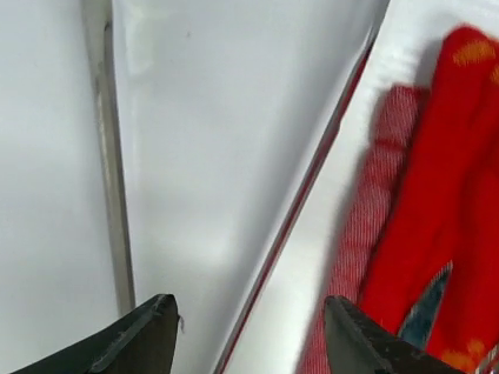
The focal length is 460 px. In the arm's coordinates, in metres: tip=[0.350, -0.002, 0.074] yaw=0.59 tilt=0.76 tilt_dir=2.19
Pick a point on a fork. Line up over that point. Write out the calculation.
Fork: at (93, 5)
Where the gripper would land: (257, 272)
Gap right in the image ≈ -0.068 m
Gap up in the image ≈ 0.116 m
Image right, in the arm's axes = (cos(yaw), sin(yaw)) = (cos(0.59), sin(0.59)) = (0.831, 0.556)
Image up, in the arm's axes = (-sin(yaw), cos(yaw)) = (-0.556, 0.831)
Move = gap right × image right + gap up × image up = -0.068 × (0.831, 0.556) + 0.116 × (-0.556, 0.831) = (-0.121, 0.059) m
New position = tip + move = (0.350, -0.002) + (-0.121, 0.059) = (0.229, 0.057) m
Distance to move = √((-0.121)² + 0.059²) = 0.135 m
Already lined up (within 0.02 m)? 0.135 ≥ 0.02, so no
